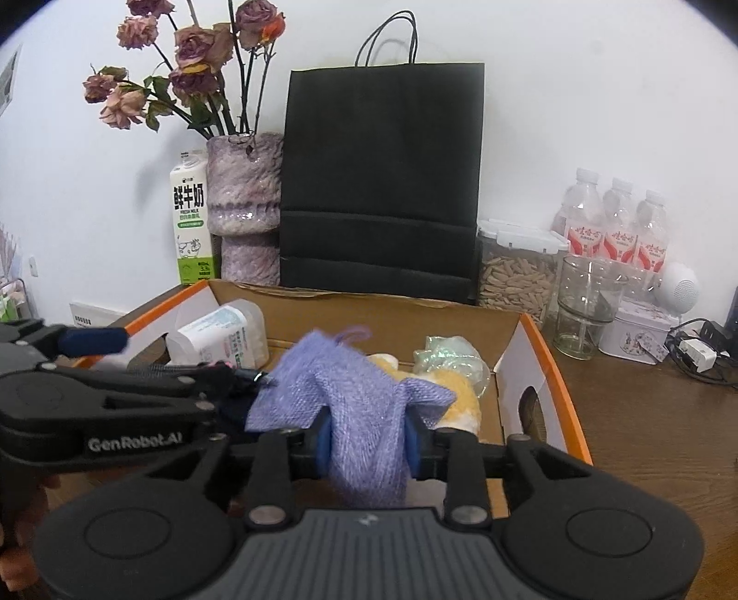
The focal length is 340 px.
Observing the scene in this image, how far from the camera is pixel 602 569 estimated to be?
3.5cm

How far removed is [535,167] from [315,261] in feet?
1.13

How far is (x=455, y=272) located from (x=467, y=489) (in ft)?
1.18

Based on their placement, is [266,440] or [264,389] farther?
[264,389]

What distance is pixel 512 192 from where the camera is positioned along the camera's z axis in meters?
0.44

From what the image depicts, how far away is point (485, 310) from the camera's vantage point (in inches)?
11.59

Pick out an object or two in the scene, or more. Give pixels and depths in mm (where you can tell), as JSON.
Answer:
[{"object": "box", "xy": [558, 383], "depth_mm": 191}, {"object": "glass", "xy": [586, 309]}, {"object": "purple woven pouch", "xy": [355, 406], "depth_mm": 134}, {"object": "black paper bag", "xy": [383, 185], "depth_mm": 383}, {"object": "seed jar", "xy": [517, 268], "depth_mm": 382}, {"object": "milk carton", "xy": [189, 222], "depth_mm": 488}]

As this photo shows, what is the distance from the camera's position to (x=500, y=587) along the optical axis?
0.122 ft

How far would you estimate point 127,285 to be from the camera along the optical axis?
737 mm

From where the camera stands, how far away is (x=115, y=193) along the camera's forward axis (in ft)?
2.05

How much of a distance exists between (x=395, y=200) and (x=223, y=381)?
1.024 feet

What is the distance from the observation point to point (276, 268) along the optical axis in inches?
20.12

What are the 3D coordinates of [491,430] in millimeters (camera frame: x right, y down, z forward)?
(96, 77, 254)

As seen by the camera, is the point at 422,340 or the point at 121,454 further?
the point at 422,340

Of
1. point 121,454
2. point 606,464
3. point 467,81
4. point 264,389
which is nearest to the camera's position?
point 121,454

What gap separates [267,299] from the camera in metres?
0.34

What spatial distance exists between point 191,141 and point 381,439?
67.3 cm

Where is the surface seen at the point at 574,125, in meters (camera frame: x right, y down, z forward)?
(0.296, -0.301, 0.362)
